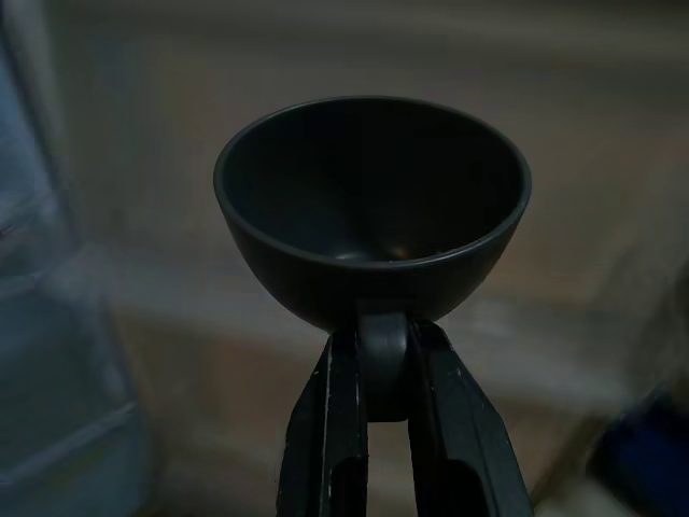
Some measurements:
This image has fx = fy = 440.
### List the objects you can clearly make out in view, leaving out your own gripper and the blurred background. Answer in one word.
Bowl

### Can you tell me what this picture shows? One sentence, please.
A dark, rounded bowl is gripped between two black jaws in a dim scene with a blurred background.

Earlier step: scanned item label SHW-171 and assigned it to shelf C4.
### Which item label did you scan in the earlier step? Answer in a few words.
SHW-171

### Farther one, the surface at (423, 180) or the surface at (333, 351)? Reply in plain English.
The surface at (423, 180), by depth.

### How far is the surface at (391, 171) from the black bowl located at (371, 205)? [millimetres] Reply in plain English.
16 millimeters

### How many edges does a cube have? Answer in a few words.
Twelve edges

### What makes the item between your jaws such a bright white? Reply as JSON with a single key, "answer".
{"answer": "The item is not bright white; it is black or very dark."}

